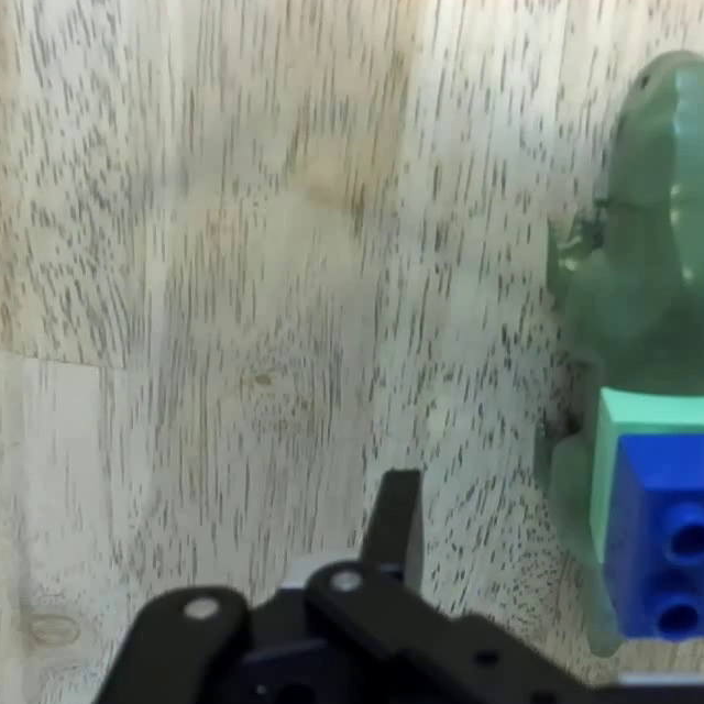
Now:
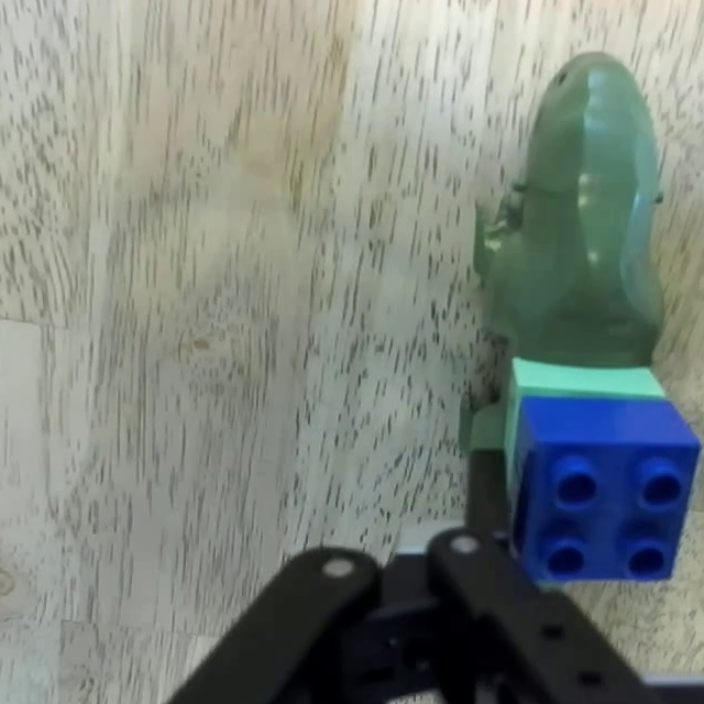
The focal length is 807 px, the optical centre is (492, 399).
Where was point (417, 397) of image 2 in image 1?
[489, 426]
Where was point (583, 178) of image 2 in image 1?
[675, 190]
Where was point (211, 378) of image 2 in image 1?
[274, 415]
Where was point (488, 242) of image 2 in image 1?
[563, 260]
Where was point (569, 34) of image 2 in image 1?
[645, 33]
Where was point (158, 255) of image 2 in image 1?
[217, 290]
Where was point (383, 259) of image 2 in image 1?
[450, 283]
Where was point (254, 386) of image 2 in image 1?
[319, 421]
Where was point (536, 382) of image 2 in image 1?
[631, 416]
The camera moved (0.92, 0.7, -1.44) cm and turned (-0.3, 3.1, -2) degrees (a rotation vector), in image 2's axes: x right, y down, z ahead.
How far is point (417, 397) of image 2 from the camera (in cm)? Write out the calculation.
Match in image 1: (489, 426)
Lens distortion: small
Without the rotation = (489, 426) rotated by (0.3, -3.1, 2) degrees = (444, 421)
Parallax in x = 444 - 417 = 27 px
Pixels from centre = 444 - 492 = -48 px
Depth = (focal length * move right - pixels from centre * move ahead) / parallax = (807 * 0.92 - (-48) * (-1.44)) / 27 = (742.44 - 69.12) / 27 = 673.32 / 27 = 24.9 cm
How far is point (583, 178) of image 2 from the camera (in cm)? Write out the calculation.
Match in image 1: (675, 190)
Lens distortion: small
Without the rotation = (675, 190) rotated by (0.3, -3.1, 2) degrees = (637, 193)
Parallax in x = 637 - 583 = 54 px
Pixels from centre = 637 - 492 = 145 px
Depth = (focal length * move right - pixels from centre * move ahead) / parallax = (807 * 0.92 - 145 * (-1.44)) / 54 = (742.44 - (-208.8)) / 54 = 951.24 / 54 = 17.6 cm
